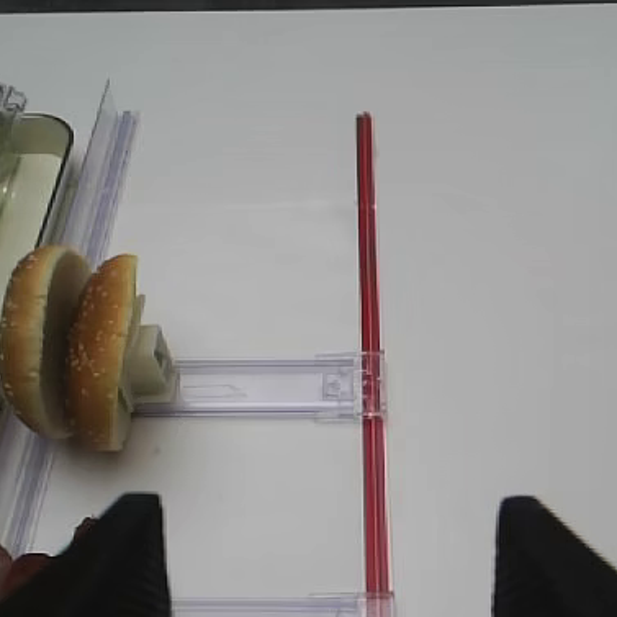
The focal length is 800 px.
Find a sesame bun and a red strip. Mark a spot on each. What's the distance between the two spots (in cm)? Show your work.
Sesame bun: at (49, 279), depth ≈ 34.1 cm
Red strip: at (377, 524), depth ≈ 36.8 cm
Gap in the image plane ≈ 17.9 cm
Depth gap = 36.8 − 34.1 = 2.7 cm
Distance = √(gap in the image plane² + depth gap²) = √(17.9² + 2.7²) = 18.1 cm
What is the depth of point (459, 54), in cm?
59.9
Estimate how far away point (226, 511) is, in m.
0.37
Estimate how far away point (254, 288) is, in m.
0.46
